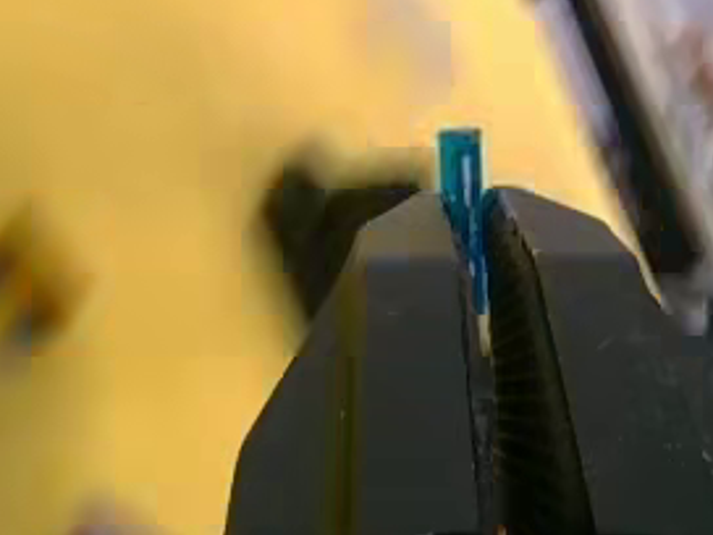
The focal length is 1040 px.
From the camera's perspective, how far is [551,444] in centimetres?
6.6

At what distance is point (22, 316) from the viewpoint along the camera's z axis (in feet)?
0.522

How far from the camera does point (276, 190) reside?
245 millimetres

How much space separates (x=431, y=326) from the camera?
71 mm

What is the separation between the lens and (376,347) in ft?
0.228

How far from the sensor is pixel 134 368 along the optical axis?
179 mm

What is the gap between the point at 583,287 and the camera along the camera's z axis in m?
0.076

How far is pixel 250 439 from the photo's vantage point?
70 mm

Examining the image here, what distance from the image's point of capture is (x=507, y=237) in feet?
0.290
